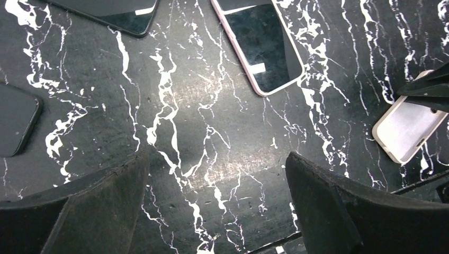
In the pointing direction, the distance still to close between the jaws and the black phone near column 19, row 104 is 0.091 m.
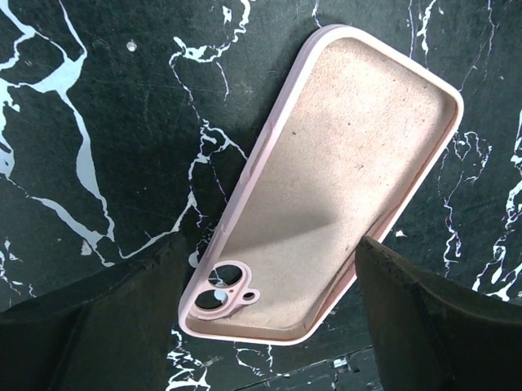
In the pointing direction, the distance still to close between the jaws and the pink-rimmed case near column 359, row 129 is 0.032 m.
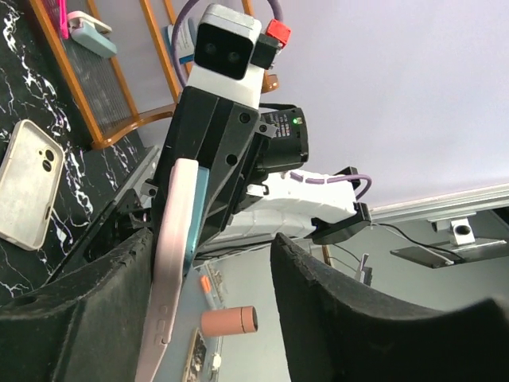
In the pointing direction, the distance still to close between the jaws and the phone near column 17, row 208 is 0.151 m.
